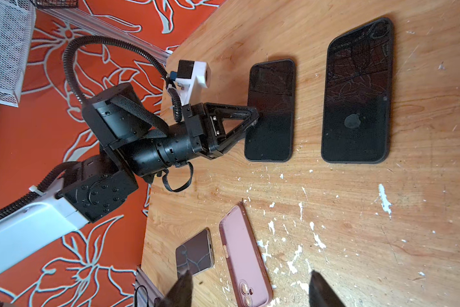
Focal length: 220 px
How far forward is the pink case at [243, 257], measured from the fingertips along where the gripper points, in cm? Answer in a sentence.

The gripper's remaining advance to be level with the pink case at [243, 257] is 19.5 centimetres.

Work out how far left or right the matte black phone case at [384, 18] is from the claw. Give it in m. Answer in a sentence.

The off-center distance of the matte black phone case at [384, 18] from the gripper centerline is 0.148 metres right.

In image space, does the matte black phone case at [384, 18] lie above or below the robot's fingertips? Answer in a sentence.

In the image, the matte black phone case at [384, 18] is above the robot's fingertips.

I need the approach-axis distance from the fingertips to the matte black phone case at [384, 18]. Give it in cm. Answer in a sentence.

Along where the gripper points, the separation between its tips and the matte black phone case at [384, 18] is 20.9 centimetres.

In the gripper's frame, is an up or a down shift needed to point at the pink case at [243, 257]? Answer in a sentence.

For pointing at the pink case at [243, 257], the required vertical shift in the gripper's own frame is down.

